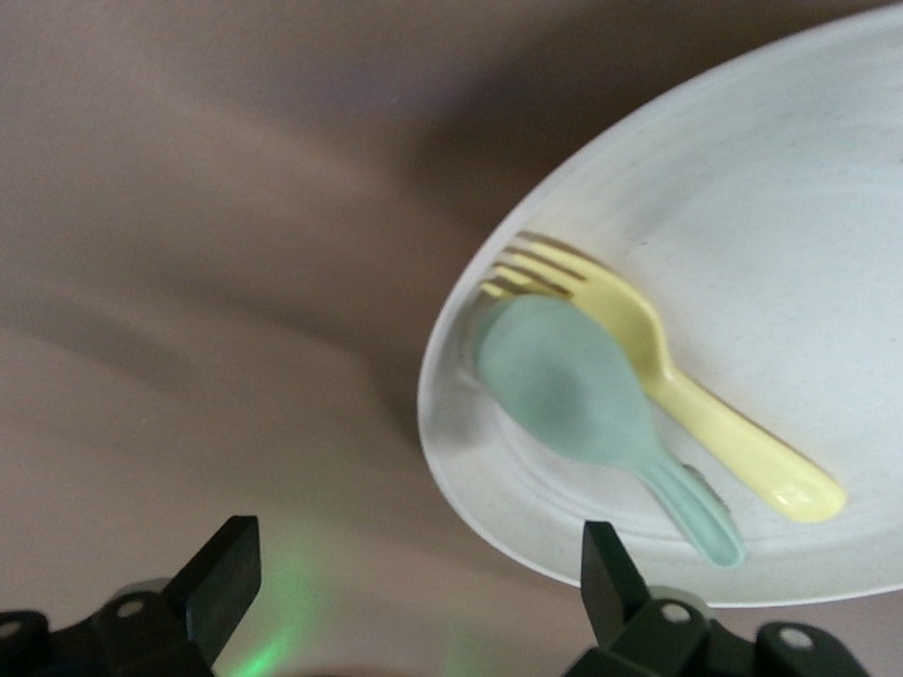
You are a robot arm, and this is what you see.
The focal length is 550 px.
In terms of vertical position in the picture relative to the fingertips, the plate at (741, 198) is further up.
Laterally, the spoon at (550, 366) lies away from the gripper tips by 3.5 cm right.
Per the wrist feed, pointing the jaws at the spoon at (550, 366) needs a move up.
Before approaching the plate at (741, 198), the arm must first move 7.7 cm right and 9.9 cm up.
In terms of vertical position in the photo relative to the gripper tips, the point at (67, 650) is further down.
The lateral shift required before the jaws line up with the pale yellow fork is 3.1 cm right.
